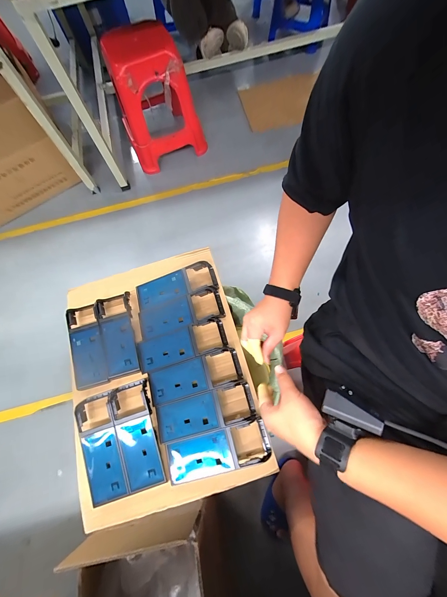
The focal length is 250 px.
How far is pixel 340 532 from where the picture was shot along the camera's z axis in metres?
0.382

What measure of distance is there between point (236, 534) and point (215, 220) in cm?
132.7

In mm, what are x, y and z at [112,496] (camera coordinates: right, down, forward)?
(-217, 388, 489)

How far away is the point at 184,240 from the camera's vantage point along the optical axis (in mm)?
1219

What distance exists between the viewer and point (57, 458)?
911mm

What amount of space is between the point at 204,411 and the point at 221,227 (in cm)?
90.8

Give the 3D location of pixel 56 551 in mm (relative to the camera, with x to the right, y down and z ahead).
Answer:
(-524, 794, 784)

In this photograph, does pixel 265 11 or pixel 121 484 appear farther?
pixel 265 11

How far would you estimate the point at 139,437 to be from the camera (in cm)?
51.3

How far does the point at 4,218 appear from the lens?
1.249 m

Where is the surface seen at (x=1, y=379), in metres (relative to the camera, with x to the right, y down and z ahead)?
(-1.057, 0.385, 1.189)

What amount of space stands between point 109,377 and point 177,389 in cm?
16.7

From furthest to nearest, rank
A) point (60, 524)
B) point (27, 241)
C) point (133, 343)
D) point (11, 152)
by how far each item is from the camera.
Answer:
1. point (27, 241)
2. point (11, 152)
3. point (60, 524)
4. point (133, 343)

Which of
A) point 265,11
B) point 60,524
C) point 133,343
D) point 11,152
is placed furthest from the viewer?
point 265,11

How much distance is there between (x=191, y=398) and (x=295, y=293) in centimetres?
30.8

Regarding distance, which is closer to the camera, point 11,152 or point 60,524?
point 60,524

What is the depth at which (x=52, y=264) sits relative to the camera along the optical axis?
1.227 meters

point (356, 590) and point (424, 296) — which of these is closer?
point (424, 296)

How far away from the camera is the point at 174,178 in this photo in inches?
57.31

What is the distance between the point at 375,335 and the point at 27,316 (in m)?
1.492

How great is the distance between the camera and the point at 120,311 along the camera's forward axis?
64.4 cm

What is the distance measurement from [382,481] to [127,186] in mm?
1461

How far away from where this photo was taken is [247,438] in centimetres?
51.8
